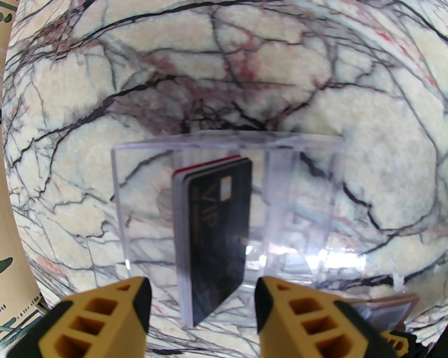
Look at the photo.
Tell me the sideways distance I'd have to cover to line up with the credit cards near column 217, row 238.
right: 1.3 cm
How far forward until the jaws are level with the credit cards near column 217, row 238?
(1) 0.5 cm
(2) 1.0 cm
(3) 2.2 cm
3
